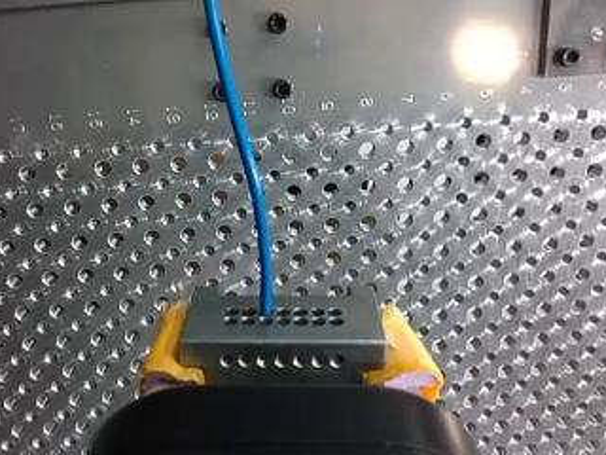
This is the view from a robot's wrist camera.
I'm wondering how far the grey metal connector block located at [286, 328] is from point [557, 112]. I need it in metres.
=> Roughly 0.243 m.
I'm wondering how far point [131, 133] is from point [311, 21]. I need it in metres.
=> Roughly 0.107 m.
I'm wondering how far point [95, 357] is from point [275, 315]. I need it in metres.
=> Roughly 0.248 m.
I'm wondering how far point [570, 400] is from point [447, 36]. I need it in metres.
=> Roughly 0.233 m.
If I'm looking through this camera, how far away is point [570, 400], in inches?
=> Roughly 14.1 in.
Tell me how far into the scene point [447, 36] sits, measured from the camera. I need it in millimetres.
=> Roughly 289 mm.
